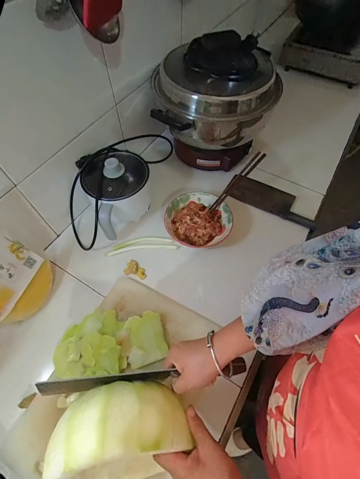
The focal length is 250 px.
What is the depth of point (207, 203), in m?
0.645
